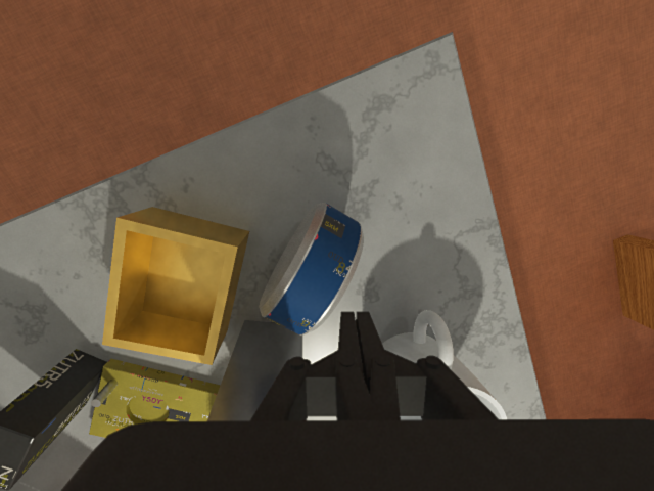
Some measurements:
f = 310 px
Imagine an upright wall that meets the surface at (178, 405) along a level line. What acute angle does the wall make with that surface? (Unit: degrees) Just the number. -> 90
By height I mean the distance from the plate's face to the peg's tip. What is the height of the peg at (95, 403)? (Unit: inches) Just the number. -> 0.9
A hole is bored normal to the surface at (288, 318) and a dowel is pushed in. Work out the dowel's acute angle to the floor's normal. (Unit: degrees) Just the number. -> 34
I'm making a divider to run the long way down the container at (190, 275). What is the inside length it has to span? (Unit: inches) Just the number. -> 3.0
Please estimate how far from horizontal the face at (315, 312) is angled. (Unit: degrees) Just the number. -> 13
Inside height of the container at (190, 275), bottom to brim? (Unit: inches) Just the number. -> 1.6
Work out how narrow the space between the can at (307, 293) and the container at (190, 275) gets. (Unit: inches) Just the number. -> 0.9
